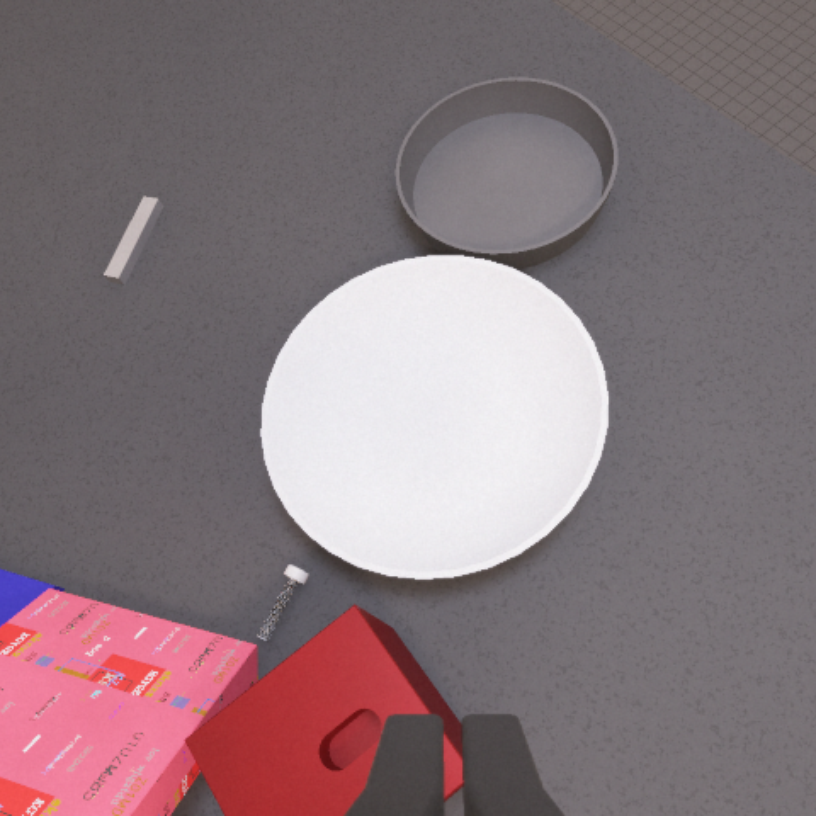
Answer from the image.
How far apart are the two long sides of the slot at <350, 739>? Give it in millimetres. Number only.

13

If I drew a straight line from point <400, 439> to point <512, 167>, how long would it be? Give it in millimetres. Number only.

181

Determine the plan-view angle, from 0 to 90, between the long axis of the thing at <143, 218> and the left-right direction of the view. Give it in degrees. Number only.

73

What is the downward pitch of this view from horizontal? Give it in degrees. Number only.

65

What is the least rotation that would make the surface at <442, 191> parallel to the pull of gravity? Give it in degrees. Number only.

90

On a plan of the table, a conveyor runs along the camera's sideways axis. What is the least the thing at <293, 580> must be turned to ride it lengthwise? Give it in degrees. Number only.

63

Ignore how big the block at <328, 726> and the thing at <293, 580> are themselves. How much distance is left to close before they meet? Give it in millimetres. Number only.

31

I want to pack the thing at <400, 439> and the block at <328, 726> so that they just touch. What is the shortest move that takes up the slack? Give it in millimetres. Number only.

19

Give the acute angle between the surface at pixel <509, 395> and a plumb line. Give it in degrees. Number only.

90

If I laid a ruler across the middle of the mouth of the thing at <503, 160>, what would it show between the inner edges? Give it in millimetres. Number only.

119

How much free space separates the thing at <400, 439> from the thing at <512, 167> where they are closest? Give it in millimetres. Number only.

11

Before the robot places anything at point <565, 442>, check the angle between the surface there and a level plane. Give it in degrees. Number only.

39

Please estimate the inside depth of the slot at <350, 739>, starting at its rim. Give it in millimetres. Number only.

14

